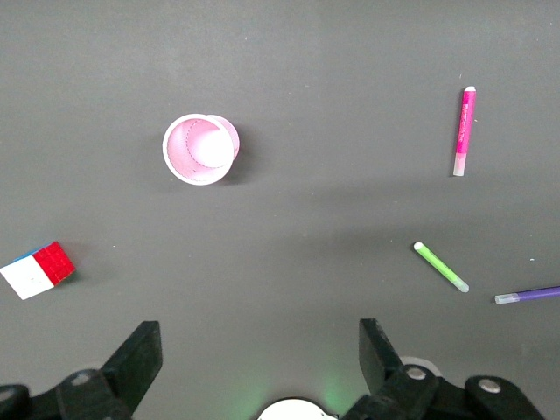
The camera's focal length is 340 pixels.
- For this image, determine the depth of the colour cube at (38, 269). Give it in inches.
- The depth is 20.4 inches.
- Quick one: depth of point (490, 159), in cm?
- Maybe 53.7 centimetres.
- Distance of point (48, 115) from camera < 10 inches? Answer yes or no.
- No
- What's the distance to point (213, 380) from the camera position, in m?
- About 0.661 metres from the camera.
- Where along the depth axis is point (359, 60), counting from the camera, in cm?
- 49.1 centimetres from the camera.
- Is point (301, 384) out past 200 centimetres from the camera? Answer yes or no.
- No
